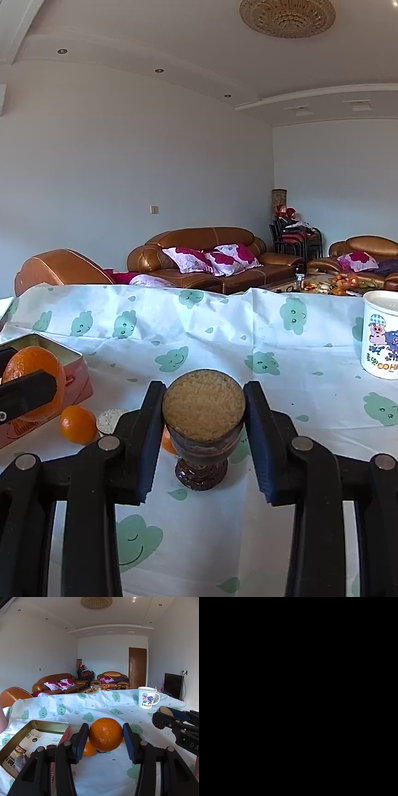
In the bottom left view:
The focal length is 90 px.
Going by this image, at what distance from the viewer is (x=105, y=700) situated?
46.0cm

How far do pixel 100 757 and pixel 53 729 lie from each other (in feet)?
0.54

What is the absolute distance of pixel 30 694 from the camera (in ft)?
3.44

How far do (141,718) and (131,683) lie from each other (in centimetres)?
421.5

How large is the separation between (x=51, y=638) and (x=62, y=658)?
3.494 feet

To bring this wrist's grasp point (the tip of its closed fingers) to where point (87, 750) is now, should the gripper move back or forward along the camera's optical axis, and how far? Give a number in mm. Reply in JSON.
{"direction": "forward", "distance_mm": 43}

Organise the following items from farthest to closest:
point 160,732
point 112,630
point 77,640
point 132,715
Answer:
point 77,640, point 112,630, point 132,715, point 160,732

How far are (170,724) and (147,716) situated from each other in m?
0.26

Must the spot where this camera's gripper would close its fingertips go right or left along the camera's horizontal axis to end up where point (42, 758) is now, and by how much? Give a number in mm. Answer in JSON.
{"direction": "left", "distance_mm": 55}

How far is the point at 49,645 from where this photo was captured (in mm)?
2581

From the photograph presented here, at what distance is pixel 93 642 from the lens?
4.20 m

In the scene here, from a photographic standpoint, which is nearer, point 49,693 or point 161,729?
point 161,729

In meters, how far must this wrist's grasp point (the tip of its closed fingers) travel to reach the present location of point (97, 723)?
0.02

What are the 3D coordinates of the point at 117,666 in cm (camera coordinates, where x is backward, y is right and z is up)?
(-422.2, 85.6, 142.5)

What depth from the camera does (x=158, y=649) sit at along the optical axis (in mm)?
2482

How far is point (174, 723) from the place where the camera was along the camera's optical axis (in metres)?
0.09

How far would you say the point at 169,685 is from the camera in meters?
1.54

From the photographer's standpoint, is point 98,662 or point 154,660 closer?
point 154,660

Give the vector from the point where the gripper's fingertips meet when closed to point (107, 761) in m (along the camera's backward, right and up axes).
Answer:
(-0.035, 0.006, -0.096)

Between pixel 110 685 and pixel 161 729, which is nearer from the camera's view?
pixel 161 729

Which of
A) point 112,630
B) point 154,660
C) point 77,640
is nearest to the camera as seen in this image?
point 154,660

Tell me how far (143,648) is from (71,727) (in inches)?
186.23

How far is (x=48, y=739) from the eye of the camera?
22.1 centimetres

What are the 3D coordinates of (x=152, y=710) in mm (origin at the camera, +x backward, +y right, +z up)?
(-392, 253, -67)

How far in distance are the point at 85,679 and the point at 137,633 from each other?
3291mm

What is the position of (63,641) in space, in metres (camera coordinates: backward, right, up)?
(-3.254, -1.562, 2.325)

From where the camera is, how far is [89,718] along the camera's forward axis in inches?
13.75
